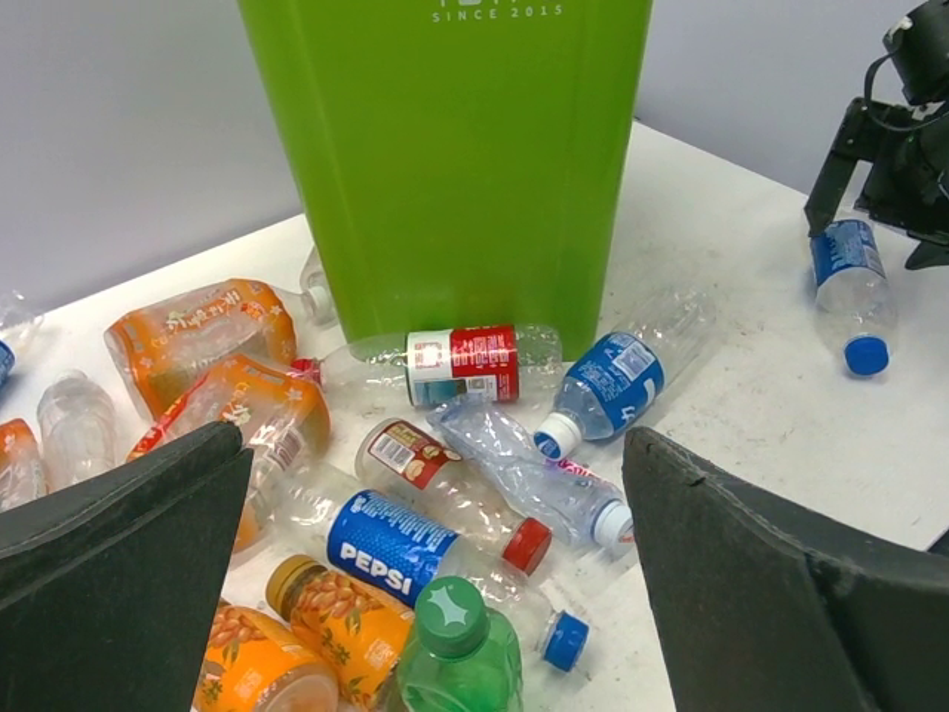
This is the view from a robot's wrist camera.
Input: Would a small rightward shift of the gripper, as seen by the wrist camera, take it away from or toward the blue cap at (568,638)?
Output: Toward.
Input: If only the gripper can be moved, which way, right or left, should it go in the camera image to line up with the blue cap at (568,638)?
Output: Right.
